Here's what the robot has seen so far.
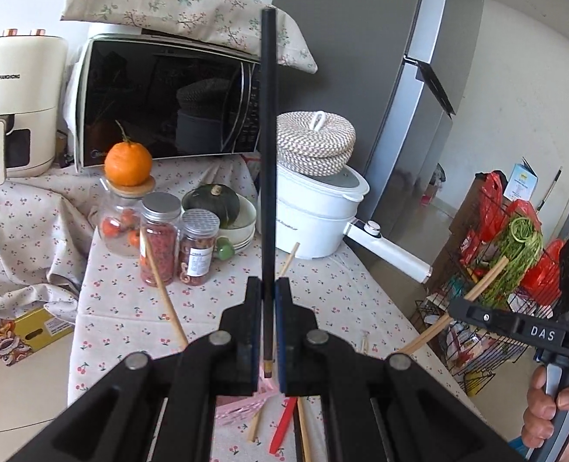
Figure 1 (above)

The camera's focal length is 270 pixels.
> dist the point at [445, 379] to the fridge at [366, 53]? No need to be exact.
Around 78 cm.
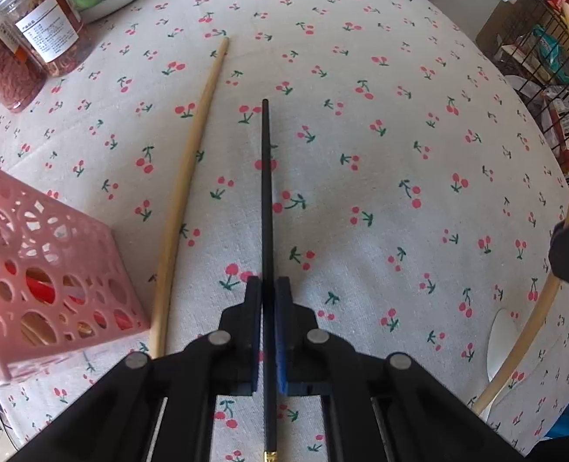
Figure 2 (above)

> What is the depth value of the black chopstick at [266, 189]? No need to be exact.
Around 14 cm.
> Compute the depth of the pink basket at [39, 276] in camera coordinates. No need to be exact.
Around 6 cm.
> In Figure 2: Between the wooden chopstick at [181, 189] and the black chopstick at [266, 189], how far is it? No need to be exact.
Around 5 cm.
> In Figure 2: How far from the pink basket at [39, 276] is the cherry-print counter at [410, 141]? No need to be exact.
Around 20 cm.
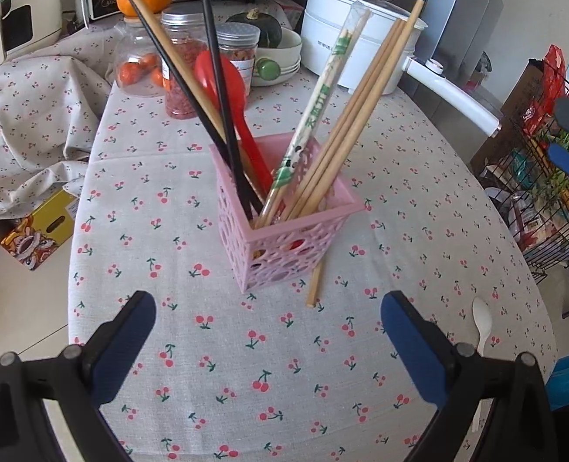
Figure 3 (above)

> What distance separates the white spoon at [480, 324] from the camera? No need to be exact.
Around 24 cm.
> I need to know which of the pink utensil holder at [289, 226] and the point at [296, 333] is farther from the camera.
The point at [296, 333].
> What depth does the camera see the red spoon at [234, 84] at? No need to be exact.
Around 14 cm.
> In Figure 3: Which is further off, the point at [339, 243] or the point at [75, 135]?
The point at [75, 135].
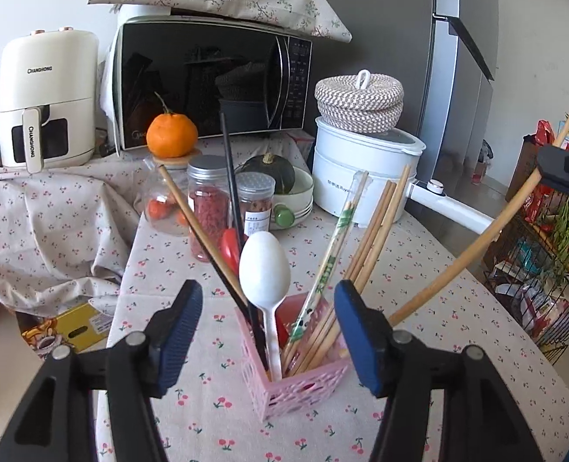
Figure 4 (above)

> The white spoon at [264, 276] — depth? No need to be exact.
Around 18 cm.
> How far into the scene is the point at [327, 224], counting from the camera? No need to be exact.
Around 52 cm.
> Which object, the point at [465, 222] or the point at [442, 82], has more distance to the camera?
The point at [442, 82].
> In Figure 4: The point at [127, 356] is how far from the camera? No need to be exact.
Around 6 cm.
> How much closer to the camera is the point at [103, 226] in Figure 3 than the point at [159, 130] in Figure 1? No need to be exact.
26 cm.
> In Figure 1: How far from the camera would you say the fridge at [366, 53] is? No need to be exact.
Around 59 cm.
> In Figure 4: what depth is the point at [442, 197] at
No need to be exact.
Around 44 cm.
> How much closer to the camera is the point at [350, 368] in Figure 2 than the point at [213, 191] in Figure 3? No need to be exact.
20 cm.
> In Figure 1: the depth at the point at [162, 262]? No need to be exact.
Around 37 cm.
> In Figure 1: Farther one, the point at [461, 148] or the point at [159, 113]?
The point at [461, 148].
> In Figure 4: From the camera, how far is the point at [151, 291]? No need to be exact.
Around 31 cm.
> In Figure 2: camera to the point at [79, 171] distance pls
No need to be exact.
Around 14 cm.
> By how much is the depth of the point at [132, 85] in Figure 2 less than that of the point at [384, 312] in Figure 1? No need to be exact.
36 cm.
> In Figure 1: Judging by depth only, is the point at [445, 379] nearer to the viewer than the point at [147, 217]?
Nope.
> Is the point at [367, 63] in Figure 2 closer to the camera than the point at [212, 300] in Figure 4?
Yep.
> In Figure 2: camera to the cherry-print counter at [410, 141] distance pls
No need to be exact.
Around 15 cm.
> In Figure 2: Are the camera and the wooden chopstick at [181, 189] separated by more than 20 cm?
Nope.
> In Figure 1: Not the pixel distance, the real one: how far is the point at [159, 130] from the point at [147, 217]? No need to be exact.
Around 25 cm.
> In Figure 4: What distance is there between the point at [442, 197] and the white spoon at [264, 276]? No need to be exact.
Around 42 cm.
